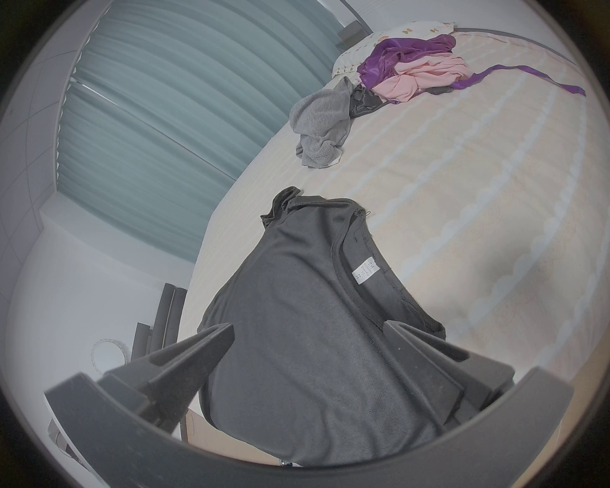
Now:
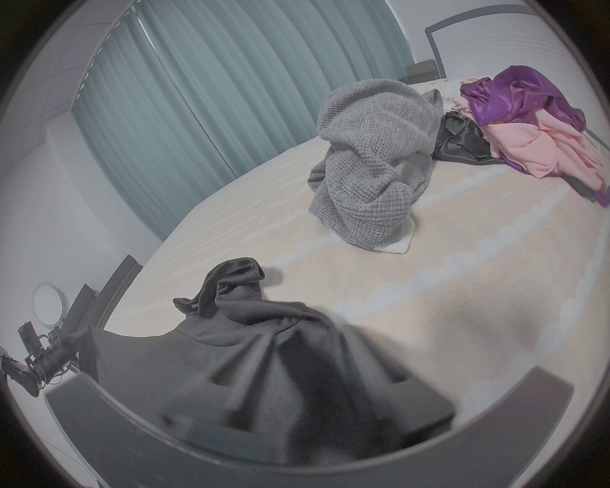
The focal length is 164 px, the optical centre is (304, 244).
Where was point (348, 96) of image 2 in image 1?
[299, 110]
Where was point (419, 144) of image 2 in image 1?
[336, 119]
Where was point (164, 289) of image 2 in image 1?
[234, 248]
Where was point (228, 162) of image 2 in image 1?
[223, 171]
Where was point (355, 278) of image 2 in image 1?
[324, 176]
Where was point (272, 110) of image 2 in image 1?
[242, 113]
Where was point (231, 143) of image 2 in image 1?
[220, 153]
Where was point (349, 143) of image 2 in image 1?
[306, 134]
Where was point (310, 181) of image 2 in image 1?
[297, 154]
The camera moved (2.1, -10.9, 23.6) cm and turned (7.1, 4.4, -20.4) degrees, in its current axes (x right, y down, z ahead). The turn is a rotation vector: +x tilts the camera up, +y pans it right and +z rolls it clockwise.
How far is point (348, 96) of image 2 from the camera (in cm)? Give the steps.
Same point in image 1: (299, 110)
Lens distortion: too large to triangulate
Estimated depth ≈ 14.7 cm
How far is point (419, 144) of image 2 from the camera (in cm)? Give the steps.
Same point in image 1: (336, 119)
Lens distortion: too large to triangulate
Estimated depth ≈ 13.4 cm
